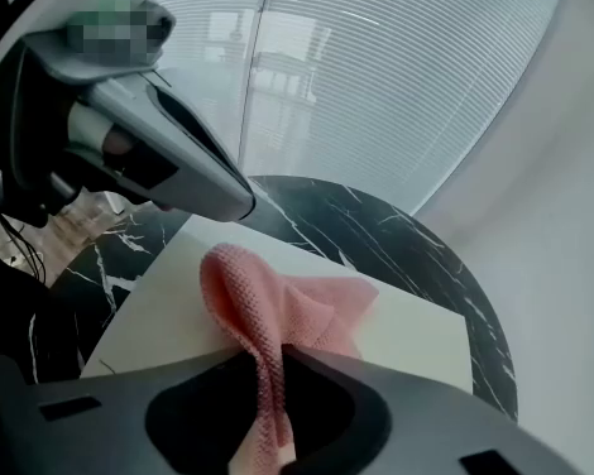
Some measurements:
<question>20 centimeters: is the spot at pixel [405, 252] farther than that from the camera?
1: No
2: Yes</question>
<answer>2</answer>
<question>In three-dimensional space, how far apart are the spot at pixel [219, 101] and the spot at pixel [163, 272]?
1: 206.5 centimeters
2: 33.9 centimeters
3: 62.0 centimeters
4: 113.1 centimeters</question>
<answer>4</answer>
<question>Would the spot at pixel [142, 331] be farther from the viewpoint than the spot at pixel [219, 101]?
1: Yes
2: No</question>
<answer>2</answer>
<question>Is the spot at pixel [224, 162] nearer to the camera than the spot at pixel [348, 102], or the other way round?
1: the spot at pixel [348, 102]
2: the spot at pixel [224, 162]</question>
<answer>2</answer>
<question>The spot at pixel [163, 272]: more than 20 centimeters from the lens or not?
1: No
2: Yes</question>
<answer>1</answer>
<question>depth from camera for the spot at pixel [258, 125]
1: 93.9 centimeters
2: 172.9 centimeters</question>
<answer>1</answer>
